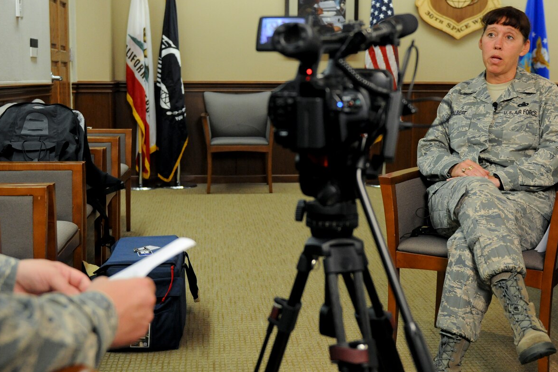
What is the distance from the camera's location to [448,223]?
2.23m

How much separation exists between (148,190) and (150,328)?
340cm

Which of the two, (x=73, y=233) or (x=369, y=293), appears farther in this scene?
(x=73, y=233)

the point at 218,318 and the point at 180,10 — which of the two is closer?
the point at 218,318

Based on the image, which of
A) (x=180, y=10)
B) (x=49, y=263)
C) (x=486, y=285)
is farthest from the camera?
(x=180, y=10)

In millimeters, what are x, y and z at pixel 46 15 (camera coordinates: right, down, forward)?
(-1671, -1225, 4610)

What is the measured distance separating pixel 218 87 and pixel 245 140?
2.41 ft

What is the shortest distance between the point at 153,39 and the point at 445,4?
9.12 ft

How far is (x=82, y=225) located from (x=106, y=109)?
11.2 feet

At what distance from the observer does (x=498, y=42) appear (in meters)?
2.50

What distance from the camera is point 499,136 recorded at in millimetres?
2453

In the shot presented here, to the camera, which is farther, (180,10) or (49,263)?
(180,10)

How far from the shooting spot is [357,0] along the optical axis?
6.04 metres

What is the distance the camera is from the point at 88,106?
5.78 m

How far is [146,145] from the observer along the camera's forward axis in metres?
5.64

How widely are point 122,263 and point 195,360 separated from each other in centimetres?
45

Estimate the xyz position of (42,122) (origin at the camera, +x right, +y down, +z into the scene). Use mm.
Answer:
(-1074, -291, 2918)

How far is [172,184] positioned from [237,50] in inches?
55.0

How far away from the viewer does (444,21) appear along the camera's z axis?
6146mm

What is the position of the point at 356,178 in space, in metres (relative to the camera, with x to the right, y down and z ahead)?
(0.13, -0.01, 1.06)

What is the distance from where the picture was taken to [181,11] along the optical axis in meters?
5.97

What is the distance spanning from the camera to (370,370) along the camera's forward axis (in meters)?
1.06

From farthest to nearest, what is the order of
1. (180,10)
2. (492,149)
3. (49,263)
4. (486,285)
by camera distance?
1. (180,10)
2. (492,149)
3. (486,285)
4. (49,263)
